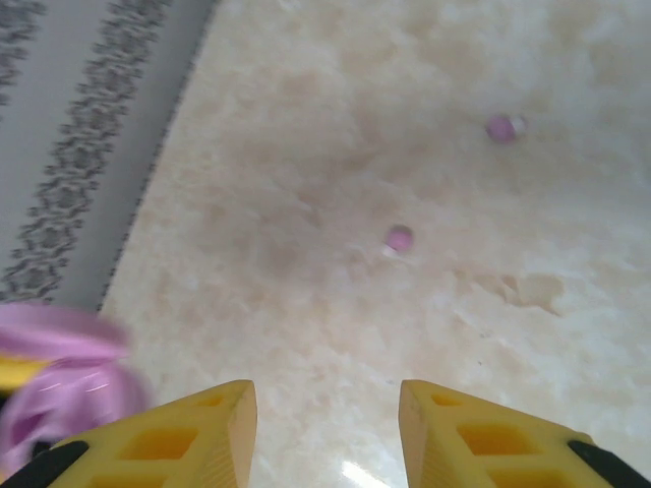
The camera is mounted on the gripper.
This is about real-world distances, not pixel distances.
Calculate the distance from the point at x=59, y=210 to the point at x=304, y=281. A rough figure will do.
~40 cm
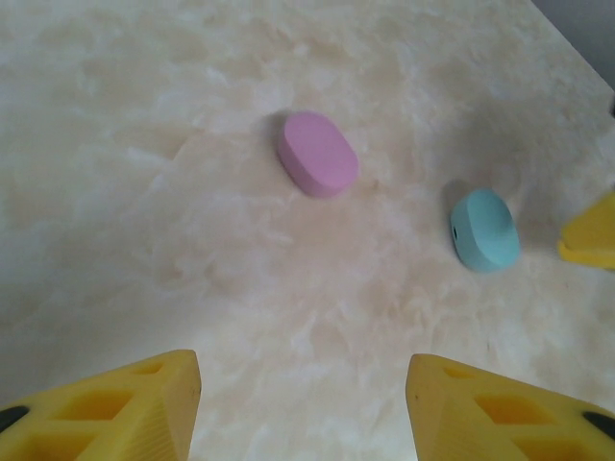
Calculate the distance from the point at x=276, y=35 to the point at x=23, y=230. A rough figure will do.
~23 cm
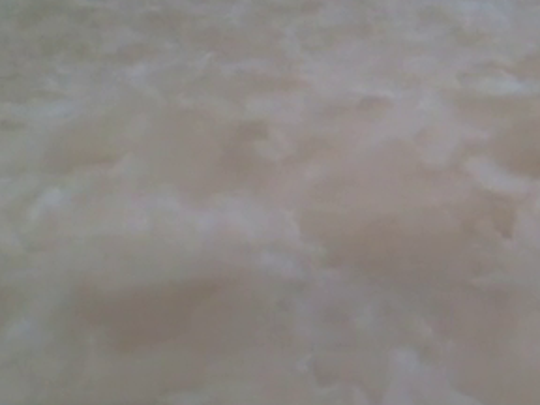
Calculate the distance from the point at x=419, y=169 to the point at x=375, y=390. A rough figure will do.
~9 cm
